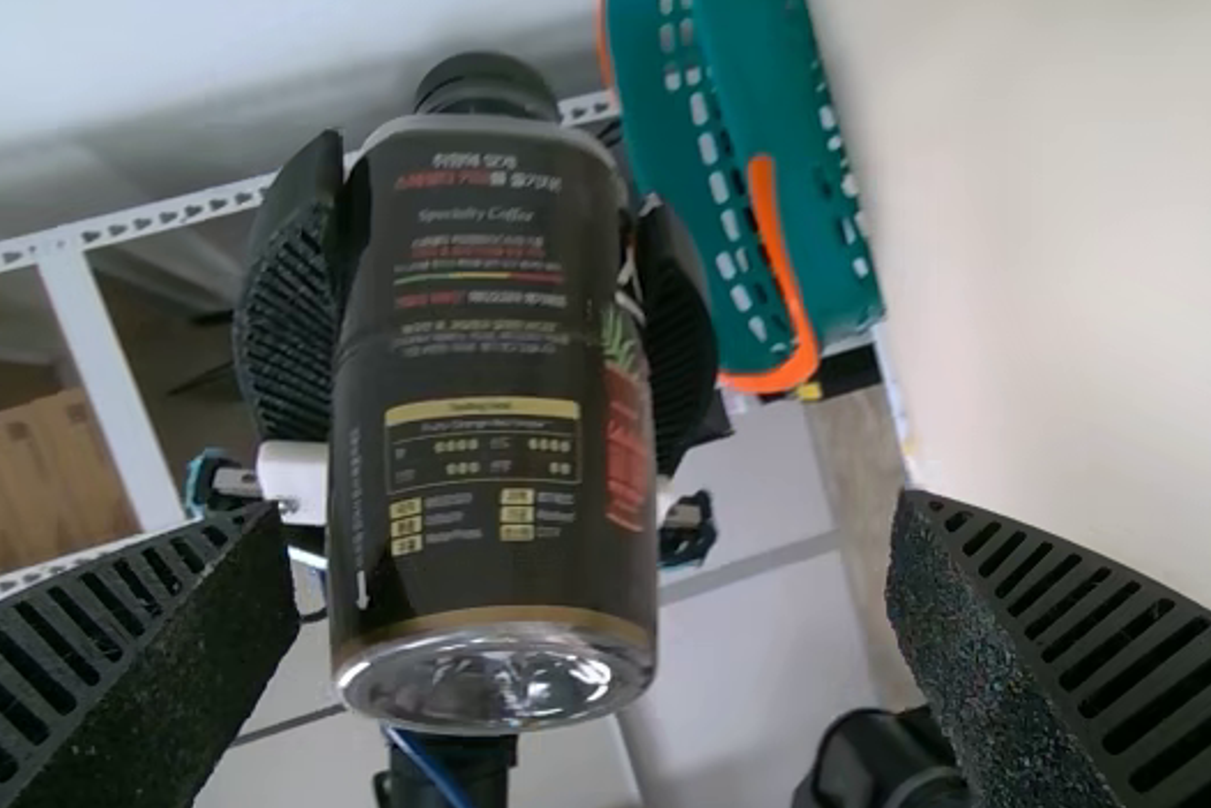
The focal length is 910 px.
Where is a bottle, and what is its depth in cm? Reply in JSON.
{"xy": [498, 422], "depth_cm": 15.9}
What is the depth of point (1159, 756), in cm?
7.1
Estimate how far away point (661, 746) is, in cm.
288.6
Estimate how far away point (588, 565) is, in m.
0.155
